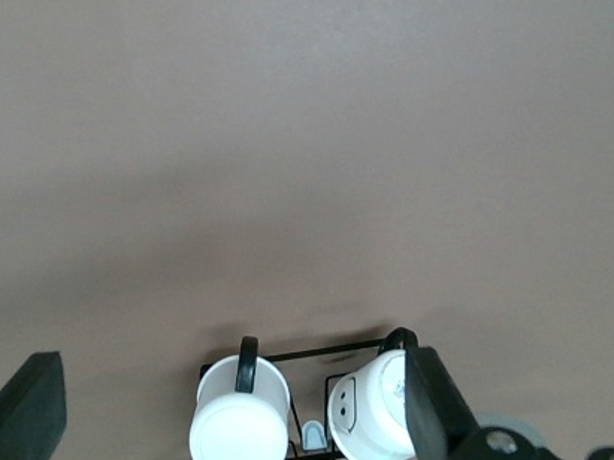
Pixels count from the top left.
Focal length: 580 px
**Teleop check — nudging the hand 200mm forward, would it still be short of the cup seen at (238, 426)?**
yes

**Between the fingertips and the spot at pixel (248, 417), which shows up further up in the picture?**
In the picture, the fingertips appear further up.

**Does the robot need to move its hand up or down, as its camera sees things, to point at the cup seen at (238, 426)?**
Down from the camera's view.

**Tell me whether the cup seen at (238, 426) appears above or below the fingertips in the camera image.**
The cup seen at (238, 426) appears below the fingertips in the camera image.

